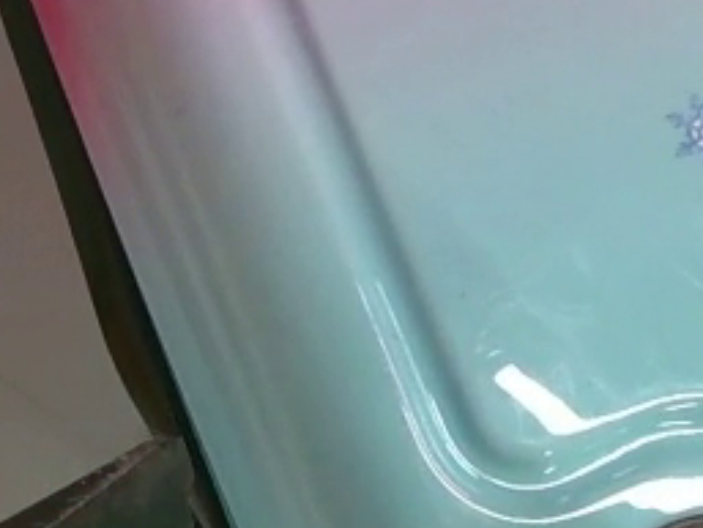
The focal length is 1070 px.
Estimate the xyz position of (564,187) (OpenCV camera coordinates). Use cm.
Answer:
(4.0, -1.4, 20.1)

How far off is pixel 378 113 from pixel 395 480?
6.8 centimetres

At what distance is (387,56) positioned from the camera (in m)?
0.21

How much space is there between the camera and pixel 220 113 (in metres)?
0.20

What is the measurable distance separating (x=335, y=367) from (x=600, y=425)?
0.05 meters

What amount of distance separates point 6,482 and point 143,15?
23.0cm

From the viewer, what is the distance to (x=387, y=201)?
0.641ft

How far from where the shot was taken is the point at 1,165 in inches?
16.86

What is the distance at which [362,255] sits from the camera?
0.19 metres

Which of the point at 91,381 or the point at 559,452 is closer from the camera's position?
the point at 559,452

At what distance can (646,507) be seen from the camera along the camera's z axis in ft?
0.59

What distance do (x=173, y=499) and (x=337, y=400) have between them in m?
0.05

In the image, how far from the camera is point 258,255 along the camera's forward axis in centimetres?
19.6

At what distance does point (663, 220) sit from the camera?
202mm

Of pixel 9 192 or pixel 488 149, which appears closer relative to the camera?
pixel 488 149

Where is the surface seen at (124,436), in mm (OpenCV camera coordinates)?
(-82, 64, 401)

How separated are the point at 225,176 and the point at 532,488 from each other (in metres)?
0.08

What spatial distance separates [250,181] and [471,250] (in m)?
0.04

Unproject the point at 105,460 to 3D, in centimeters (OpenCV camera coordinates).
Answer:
(-8.8, 7.2, 39.8)

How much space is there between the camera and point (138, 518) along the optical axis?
132mm

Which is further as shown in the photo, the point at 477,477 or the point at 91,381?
the point at 91,381
